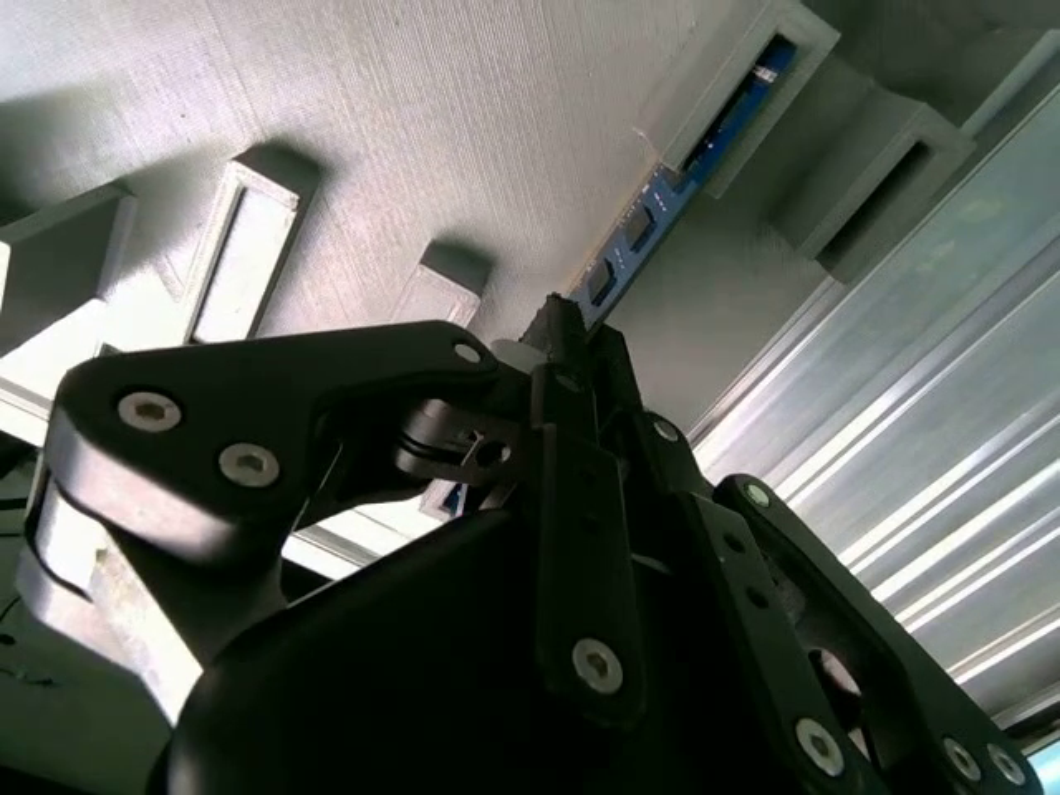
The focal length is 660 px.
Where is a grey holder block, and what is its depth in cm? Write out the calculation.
Location: (863, 197)
Opposite edges: (828, 149), (917, 222)
Apparent span = √((917 − 828)² + (222 − 149)²) = 115 px
Real span ≈ 2.5 cm
Depth = focal length × real span / apparent span = 660 × 2.5 / 115 = 14.3 cm
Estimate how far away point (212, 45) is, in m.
0.141
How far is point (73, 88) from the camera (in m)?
0.148
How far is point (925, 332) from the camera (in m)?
0.178
